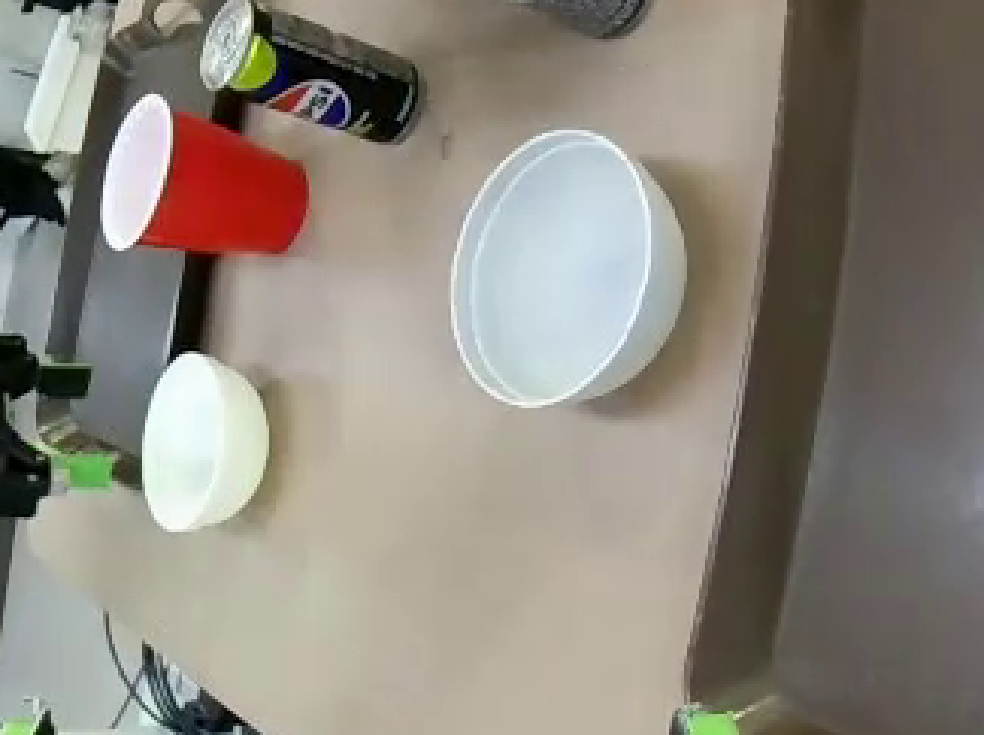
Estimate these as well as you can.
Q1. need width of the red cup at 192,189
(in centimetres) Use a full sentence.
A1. From the image, the width of the red cup at 192,189 is estimated at 7.5 centimetres.

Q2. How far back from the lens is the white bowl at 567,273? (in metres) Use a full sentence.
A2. Seen from the camera, the white bowl at 567,273 lies at a depth of 0.471 metres.

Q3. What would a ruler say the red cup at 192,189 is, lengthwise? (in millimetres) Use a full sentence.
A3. In the real world, the longest dimension of the red cup at 192,189 is about 122 millimetres.

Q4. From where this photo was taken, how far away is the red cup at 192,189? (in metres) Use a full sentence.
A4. Relative to the camera, the red cup at 192,189 sits at a depth of 0.614 metres.

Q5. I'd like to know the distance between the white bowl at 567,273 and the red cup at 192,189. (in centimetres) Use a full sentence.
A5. The red cup at 192,189 lies at a distance from the white bowl at 567,273 of about 24.4 centimetres.

